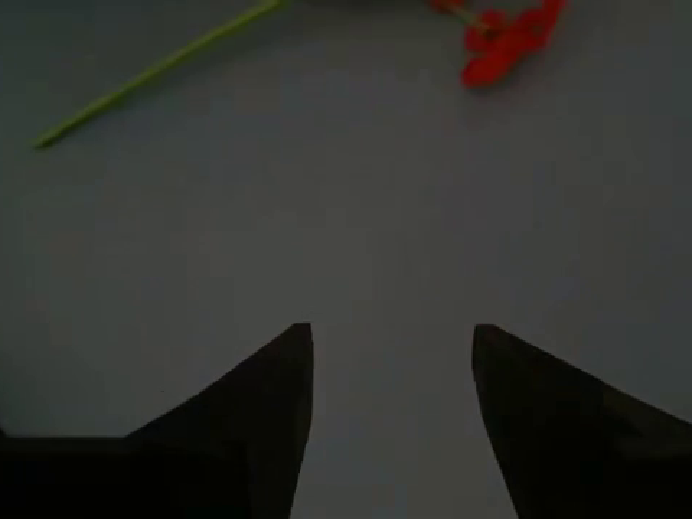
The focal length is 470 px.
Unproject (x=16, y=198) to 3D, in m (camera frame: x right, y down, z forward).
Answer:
(-0.186, -0.035, 0.265)

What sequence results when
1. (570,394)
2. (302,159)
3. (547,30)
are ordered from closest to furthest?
(570,394), (547,30), (302,159)

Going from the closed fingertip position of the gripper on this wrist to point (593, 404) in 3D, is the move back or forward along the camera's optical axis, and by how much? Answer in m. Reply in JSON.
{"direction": "back", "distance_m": 0.042}

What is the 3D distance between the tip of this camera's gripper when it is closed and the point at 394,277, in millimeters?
98

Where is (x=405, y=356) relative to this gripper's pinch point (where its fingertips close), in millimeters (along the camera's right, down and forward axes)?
(14, 24, 97)

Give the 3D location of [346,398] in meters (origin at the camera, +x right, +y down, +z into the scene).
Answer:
(0.000, 0.064, 0.216)

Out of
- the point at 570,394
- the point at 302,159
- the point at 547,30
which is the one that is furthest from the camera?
the point at 302,159

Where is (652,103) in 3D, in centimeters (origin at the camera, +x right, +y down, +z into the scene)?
(11.5, -5.9, 17.3)

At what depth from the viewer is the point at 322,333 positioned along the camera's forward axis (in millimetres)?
217

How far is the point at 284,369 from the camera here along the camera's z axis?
0.259 feet

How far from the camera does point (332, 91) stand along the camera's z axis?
0.208m

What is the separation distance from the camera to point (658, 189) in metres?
0.174

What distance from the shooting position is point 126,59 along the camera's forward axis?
0.237 meters

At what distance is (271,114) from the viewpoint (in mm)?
216

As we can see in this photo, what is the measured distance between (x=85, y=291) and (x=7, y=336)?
0.216ft

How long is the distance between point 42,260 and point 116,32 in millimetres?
130

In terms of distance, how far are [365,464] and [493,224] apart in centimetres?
12.3

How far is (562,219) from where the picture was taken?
0.184 meters

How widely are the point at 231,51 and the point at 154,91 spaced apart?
46mm

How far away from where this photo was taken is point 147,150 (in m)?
0.237

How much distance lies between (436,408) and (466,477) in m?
0.033

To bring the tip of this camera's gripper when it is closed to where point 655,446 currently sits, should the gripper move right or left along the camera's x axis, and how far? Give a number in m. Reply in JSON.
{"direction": "right", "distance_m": 0.025}

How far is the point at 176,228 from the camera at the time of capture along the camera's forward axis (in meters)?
0.236

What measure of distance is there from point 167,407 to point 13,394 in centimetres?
10.8

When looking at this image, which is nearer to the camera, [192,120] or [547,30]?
[547,30]

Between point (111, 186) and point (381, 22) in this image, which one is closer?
point (381, 22)
